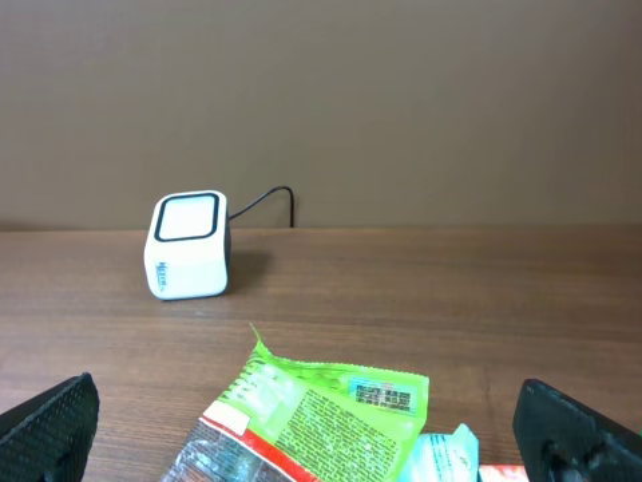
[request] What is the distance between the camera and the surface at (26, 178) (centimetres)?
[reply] Approximately 67 centimetres.
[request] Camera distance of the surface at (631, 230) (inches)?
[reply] Roughly 22 inches from the viewpoint.
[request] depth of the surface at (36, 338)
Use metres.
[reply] I'd estimate 0.44 metres.
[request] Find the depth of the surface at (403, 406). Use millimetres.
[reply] 248 millimetres or so.
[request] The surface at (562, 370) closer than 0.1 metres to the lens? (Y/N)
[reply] N
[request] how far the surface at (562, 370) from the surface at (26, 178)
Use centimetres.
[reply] I'd say 77 centimetres.
